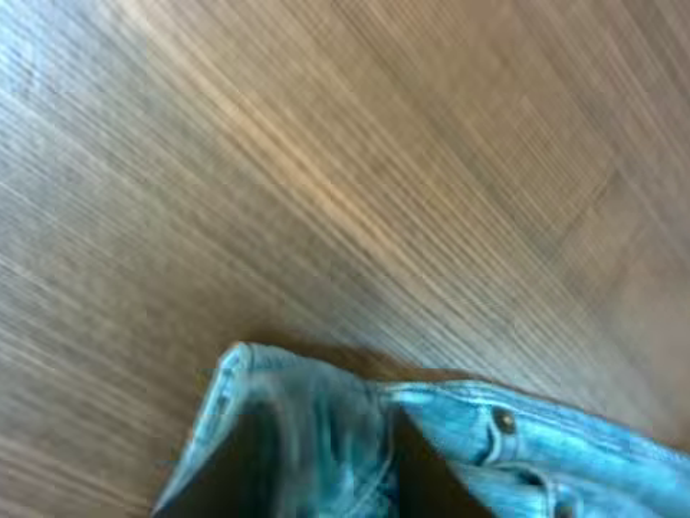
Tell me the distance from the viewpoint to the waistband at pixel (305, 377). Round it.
0.13 m.
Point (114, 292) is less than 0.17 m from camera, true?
Yes.
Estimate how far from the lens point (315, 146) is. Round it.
0.13 m.
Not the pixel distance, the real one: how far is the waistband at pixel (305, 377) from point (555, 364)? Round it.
0.11 m.
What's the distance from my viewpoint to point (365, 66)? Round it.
0.14 m.
